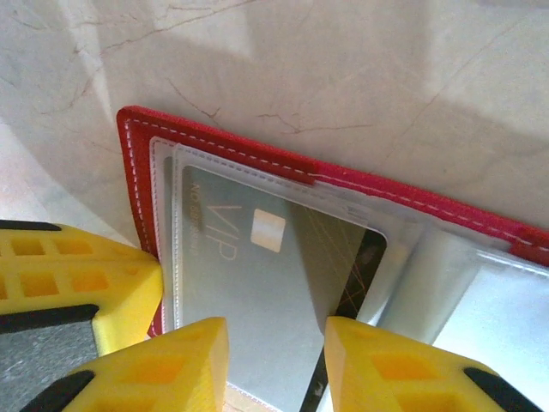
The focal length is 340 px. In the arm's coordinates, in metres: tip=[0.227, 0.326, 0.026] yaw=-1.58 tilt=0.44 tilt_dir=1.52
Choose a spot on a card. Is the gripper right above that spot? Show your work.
Card: at (258, 275)
Spot straight below the gripper: (287, 315)
Gap right in the picture ≈ -0.009 m
Gap up in the picture ≈ 0.012 m
Picture right, in the arm's axes = (cos(yaw), sin(yaw)) = (cos(-1.58), sin(-1.58)) = (-0.009, -1.000)
Picture up, in the arm's axes = (-sin(yaw), cos(yaw)) = (1.000, -0.009)
Move = gap right × picture right + gap up × picture up = -0.009 × (-0.009, -1.000) + 0.012 × (1.000, -0.009) = (0.012, 0.009) m
Goal = tip + move = (0.227, 0.326) + (0.012, 0.009) = (0.239, 0.335) m
Length of the move = √(0.012² + 0.009²) = 0.015 m
Lined up (within 0.02 m)? 0.015 < 0.02, so yes
